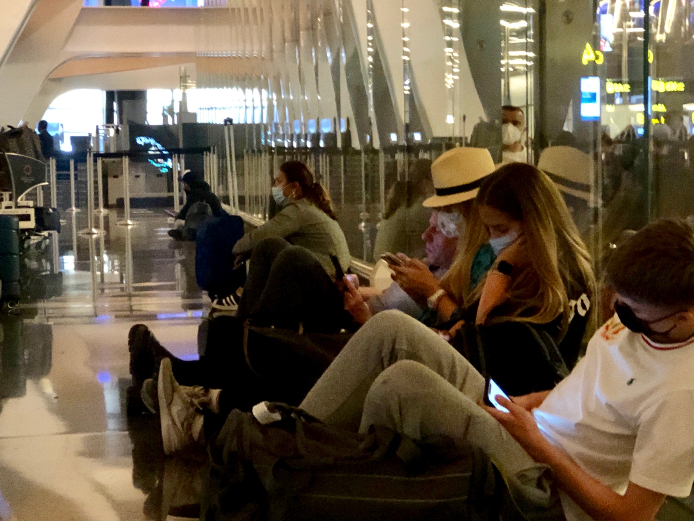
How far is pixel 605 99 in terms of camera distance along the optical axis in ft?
12.5

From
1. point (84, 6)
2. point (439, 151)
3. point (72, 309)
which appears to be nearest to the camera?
point (439, 151)

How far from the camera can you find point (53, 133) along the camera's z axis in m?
33.0

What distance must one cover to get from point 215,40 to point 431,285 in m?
14.5

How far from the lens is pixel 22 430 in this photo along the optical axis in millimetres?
3593

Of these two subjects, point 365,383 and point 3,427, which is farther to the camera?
point 3,427

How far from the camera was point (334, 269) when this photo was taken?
18.0 feet

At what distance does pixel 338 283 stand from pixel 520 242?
1241 millimetres

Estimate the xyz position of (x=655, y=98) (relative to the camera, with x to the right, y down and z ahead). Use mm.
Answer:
(1019, -536, 3045)

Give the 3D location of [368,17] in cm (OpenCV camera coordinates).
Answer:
(14, -162, 615)

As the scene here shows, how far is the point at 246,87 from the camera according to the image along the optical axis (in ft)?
41.2

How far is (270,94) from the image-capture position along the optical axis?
10.5 meters

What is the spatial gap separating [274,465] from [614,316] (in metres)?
0.88

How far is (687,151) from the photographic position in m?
2.74

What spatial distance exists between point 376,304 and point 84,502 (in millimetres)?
1414

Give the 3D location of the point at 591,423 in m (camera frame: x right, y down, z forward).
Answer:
(0.55, 0.36, 2.05)

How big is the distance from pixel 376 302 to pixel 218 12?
45.0ft

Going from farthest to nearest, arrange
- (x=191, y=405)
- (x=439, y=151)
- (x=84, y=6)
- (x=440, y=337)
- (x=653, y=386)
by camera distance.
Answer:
(x=84, y=6) > (x=439, y=151) > (x=191, y=405) > (x=440, y=337) > (x=653, y=386)

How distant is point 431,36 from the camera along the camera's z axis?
534 centimetres

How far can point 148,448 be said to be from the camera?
11.0ft

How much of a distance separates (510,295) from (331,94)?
485 cm

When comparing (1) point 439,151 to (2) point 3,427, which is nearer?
(2) point 3,427

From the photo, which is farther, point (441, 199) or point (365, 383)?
point (441, 199)
